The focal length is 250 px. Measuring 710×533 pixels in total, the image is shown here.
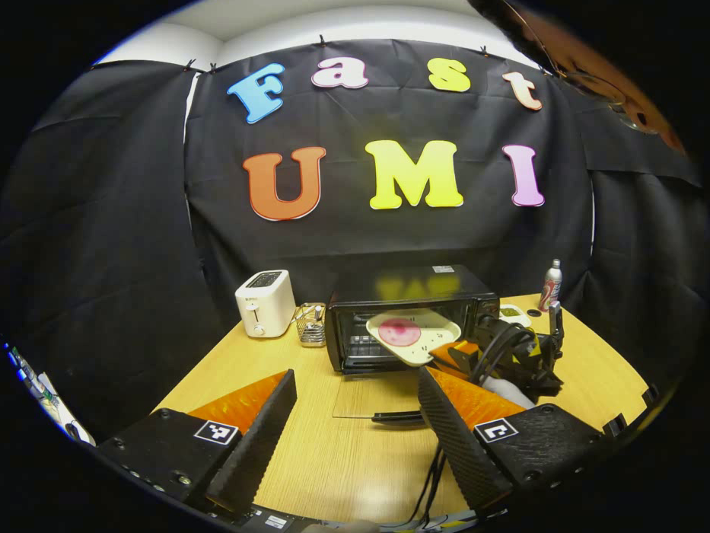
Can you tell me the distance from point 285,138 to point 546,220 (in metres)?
1.039

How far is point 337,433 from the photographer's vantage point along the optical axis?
304 millimetres

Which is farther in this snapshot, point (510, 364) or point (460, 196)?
point (460, 196)

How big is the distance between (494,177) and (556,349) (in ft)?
2.469

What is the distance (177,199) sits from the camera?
669 millimetres

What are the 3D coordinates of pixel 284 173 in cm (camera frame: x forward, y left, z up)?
(74.9, 24.1, 35.7)

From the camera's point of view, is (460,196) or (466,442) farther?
(460,196)

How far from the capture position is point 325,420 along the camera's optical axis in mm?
335

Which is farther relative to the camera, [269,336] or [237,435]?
[269,336]

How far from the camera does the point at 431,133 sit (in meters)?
0.717

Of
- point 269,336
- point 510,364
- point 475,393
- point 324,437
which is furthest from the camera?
point 269,336

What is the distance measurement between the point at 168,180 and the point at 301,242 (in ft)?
1.869

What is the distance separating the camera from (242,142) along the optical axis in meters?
0.718

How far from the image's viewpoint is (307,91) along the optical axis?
674 mm

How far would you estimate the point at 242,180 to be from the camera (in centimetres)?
74.9

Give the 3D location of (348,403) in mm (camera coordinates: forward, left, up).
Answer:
(373, 14, -280)

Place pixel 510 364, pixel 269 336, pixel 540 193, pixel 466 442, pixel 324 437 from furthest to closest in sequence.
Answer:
pixel 540 193 > pixel 269 336 > pixel 324 437 > pixel 510 364 > pixel 466 442

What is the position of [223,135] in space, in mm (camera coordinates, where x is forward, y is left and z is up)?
(703, 506, 570)

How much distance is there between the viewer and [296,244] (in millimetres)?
794

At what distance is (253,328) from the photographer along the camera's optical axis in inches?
22.90

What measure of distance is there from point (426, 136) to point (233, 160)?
70.0 cm

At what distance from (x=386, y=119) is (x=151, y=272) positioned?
0.992m

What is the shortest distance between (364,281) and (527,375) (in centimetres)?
37.6
